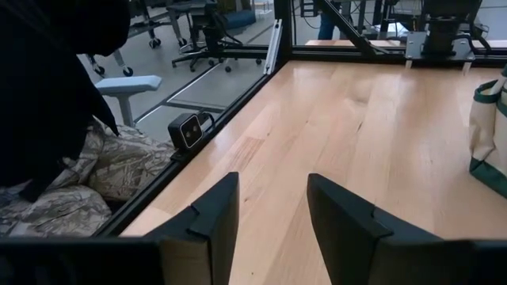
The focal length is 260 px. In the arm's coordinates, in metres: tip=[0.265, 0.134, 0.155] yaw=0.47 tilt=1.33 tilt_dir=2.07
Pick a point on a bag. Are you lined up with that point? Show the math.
Bag: pixel (488, 113)
Where the gripper would land if it went straight down: below the picture
Offset right in the picture ≈ 0.232 m
Offset up in the picture ≈ 0.164 m
Picture right, in the arm's axes = (cos(yaw), sin(yaw)) = (cos(0.47), sin(0.47)) = (0.892, 0.453)
Picture up, in the arm's axes = (-sin(yaw), cos(yaw)) = (-0.453, 0.892)
Move = offset right · picture right + offset up · picture up = 0.232 · (0.892, 0.453) + 0.164 · (-0.453, 0.892) = (0.133, 0.251) m
Goal = tip + move = (0.265, 0.134) + (0.133, 0.251) = (0.398, 0.385) m
Distance to move = √(0.133² + 0.251²) = 0.284 m
Lined up (within 0.02 m)? 0.284 ≥ 0.02, so no
